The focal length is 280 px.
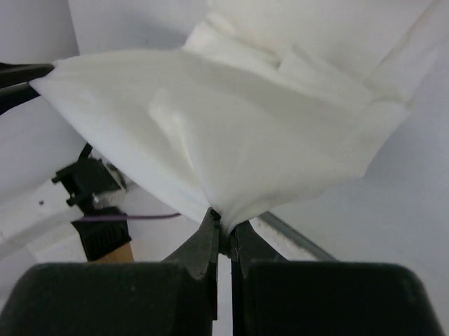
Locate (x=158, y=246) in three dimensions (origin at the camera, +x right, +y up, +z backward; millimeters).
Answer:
(-189, -207, -746)

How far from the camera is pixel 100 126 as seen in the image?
0.606 feet

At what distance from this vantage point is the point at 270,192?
15.0 centimetres

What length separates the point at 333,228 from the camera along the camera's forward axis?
1.030ft

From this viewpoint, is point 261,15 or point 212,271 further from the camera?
point 261,15

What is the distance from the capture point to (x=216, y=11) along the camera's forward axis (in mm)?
299

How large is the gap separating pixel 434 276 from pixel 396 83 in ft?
0.61

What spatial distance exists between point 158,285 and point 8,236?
0.47 metres

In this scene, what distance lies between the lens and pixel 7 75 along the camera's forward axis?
7.56 inches

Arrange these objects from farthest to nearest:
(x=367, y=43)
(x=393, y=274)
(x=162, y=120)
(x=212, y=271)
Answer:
(x=367, y=43) > (x=162, y=120) > (x=212, y=271) > (x=393, y=274)

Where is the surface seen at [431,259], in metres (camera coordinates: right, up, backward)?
(0.188, -0.083, -0.251)

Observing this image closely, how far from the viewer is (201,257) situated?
0.265ft

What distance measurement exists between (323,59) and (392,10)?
6.0 cm

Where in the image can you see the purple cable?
(133,218)

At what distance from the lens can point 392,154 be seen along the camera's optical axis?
237mm

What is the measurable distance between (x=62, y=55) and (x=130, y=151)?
2.128 feet

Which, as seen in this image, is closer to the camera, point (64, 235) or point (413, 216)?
point (413, 216)

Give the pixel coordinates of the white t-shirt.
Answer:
[232,126]

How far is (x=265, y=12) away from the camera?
0.26 m
